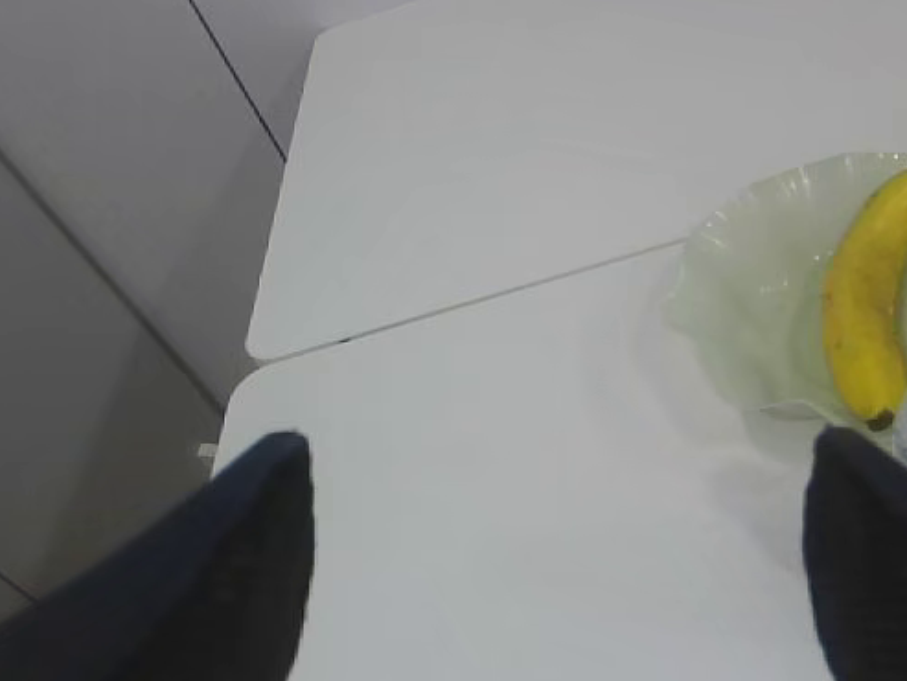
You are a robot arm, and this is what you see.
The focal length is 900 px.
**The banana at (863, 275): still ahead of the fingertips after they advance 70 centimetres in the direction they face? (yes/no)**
No.

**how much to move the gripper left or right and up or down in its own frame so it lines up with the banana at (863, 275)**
Right: 17.8 centimetres / down: 12.1 centimetres.

